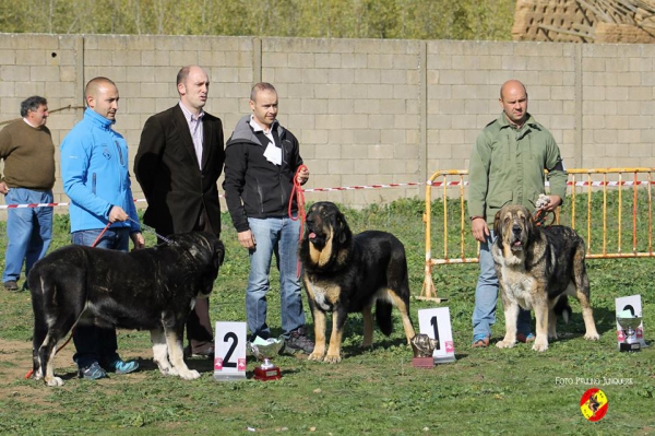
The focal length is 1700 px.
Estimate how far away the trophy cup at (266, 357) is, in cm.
1240.3
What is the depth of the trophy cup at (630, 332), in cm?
1322.5
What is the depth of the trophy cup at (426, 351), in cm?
1263.3
